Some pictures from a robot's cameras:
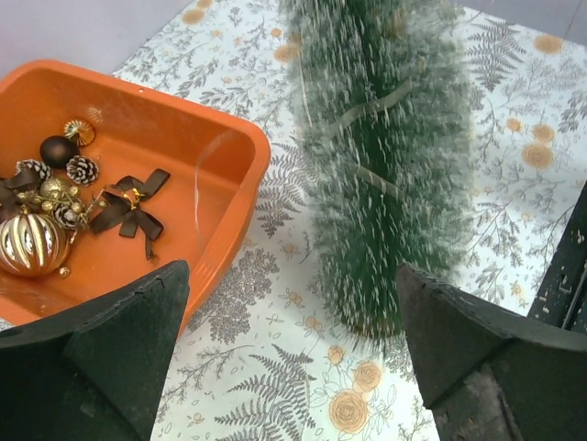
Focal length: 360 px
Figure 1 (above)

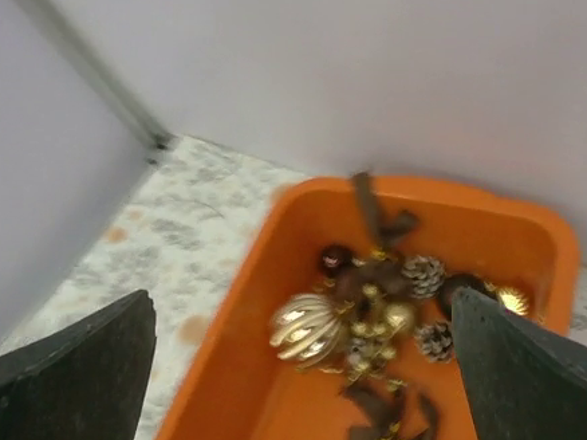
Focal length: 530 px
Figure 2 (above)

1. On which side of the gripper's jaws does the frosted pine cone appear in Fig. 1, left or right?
left
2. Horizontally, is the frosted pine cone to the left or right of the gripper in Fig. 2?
right
